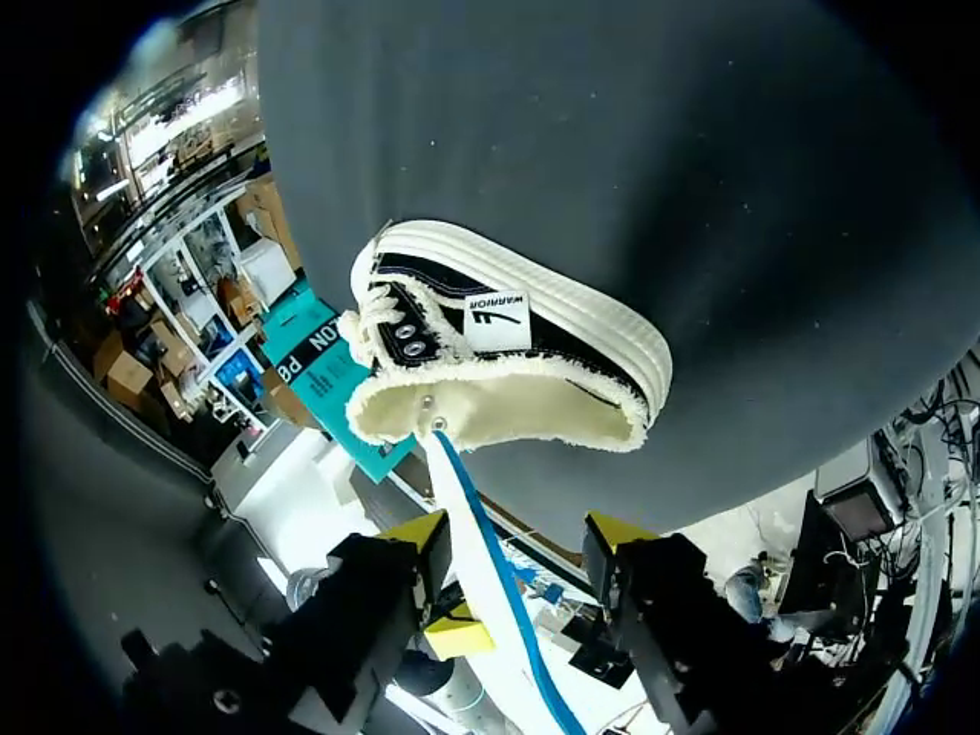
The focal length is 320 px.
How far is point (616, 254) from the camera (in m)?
0.146
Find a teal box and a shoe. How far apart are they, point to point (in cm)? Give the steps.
Teal box: at (303, 345), depth ≈ 45.6 cm
Shoe: at (484, 348), depth ≈ 15.6 cm
Gap across the image ≈ 33.8 cm
Depth gap = 45.6 - 15.6 = 30.0 cm
Straight-line distance = sqrt(gap across the image^2 + depth gap^2) = sqrt(33.8^2 + 30.0^2) = 45.2 cm
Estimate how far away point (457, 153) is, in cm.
15.3
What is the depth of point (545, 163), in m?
0.131
